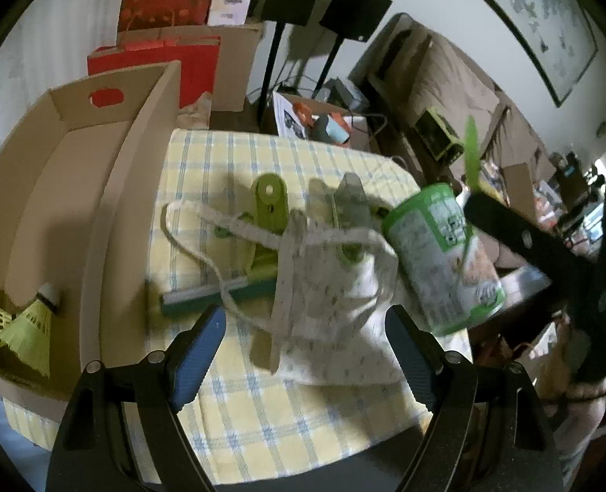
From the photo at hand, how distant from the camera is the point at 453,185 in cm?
48.2

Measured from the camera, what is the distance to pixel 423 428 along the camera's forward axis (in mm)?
183

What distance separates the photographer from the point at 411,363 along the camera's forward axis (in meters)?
0.077

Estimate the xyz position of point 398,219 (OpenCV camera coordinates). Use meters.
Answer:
(0.099, -0.028, 0.237)

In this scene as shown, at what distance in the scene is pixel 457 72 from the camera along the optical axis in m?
0.606

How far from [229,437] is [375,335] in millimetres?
168

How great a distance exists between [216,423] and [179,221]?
0.188 metres

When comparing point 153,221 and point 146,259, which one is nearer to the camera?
point 146,259

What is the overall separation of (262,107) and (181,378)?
93.8cm

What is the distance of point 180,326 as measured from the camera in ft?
0.568

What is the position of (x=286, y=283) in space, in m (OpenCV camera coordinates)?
(-0.015, 0.034, 0.213)

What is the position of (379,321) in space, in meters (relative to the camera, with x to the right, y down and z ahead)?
(0.079, 0.079, 0.234)

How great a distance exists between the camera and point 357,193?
25.2cm

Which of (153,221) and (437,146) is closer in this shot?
(153,221)

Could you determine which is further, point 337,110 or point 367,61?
point 367,61

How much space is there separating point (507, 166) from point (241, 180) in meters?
1.244

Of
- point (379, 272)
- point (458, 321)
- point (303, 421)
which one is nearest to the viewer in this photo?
point (303, 421)

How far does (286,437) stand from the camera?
0.502 ft

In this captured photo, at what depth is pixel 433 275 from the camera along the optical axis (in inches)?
8.24

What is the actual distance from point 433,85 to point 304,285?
0.890m

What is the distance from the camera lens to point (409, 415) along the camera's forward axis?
7.38 inches

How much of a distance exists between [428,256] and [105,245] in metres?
0.256

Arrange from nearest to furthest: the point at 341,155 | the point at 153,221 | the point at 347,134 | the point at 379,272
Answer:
the point at 153,221
the point at 379,272
the point at 341,155
the point at 347,134
